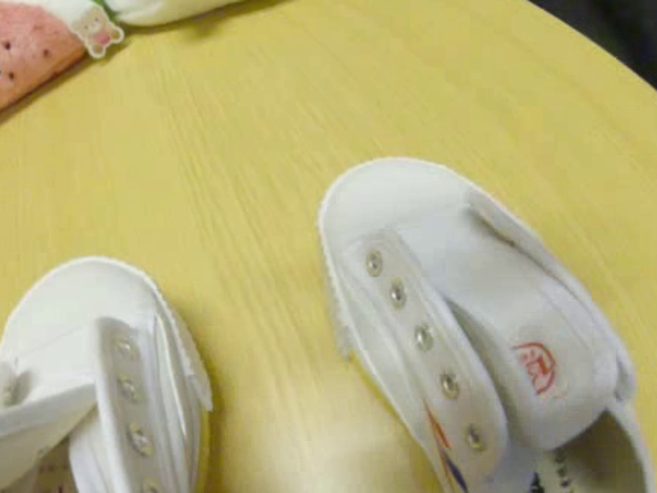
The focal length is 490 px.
depth of the wooden table at (361, 90)
A) 531 mm
B) 305 mm
=> B
How far off is the surface at (15, 152) from whoever took this picture?
A) 584 mm
B) 325 mm
=> B
Checking: how far is the surface at (349, 114) from the wooden table at (361, 90)?
A) 17 mm
B) 29 mm
C) 10 mm
=> B
The surface at (192, 195) and the surface at (479, 159): distance?
A) 322 mm
B) 162 mm
=> B
How far does the surface at (192, 195) lie from the point of view of this shot?
A) 156 mm
B) 267 mm
=> B
How distant is the surface at (25, 70) from the surface at (420, 104)?
A) 88 mm
B) 166 mm
C) 312 mm
=> C
